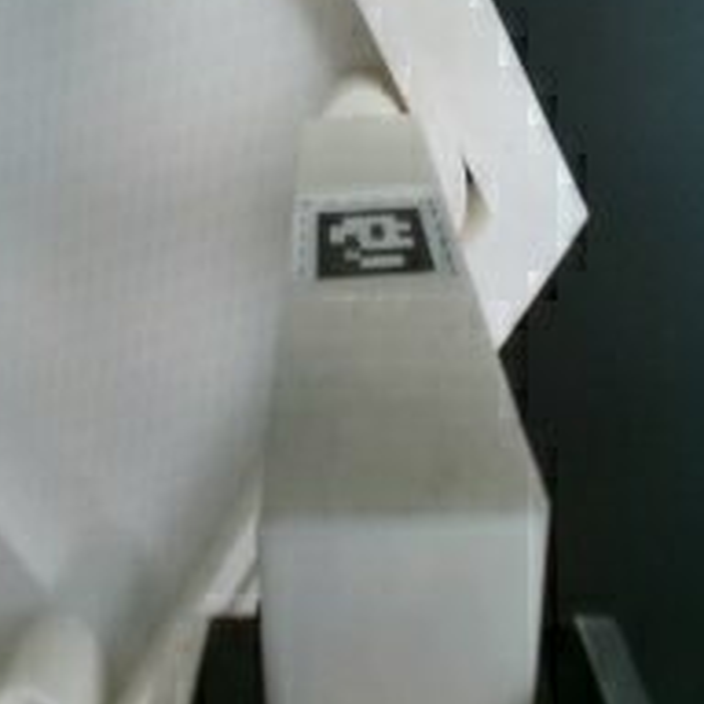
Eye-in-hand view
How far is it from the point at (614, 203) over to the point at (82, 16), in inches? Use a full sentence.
The point at (614, 203) and the point at (82, 16) sit about 7.0 in from each other.
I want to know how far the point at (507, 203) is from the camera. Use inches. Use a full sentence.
In this image, the depth of the point at (507, 203) is roughly 6.6 in.
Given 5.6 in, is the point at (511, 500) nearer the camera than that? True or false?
true
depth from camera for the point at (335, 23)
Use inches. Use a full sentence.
The range from the camera to the point at (335, 23) is 7.2 in.
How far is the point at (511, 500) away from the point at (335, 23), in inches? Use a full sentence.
In the real scene, the point at (511, 500) and the point at (335, 23) are separated by 5.5 in, point to point.
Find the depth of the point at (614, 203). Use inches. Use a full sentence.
The point at (614, 203) appears at a camera distance of 7.8 in.
